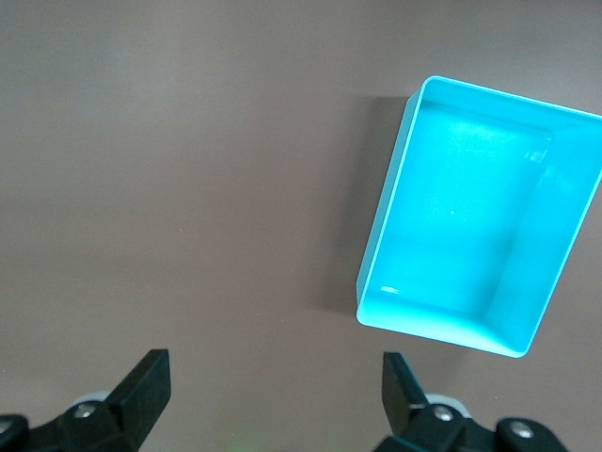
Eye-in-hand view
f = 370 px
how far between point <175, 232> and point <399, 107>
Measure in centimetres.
Roughly 38.5 centimetres.
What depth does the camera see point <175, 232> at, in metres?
Roughly 0.569 metres.
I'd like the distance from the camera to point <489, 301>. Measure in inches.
Roughly 22.8 inches.
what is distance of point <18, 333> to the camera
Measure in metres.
Roughly 0.617 metres.
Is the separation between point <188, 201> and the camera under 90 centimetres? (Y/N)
Y.
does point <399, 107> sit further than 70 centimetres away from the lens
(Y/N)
N.
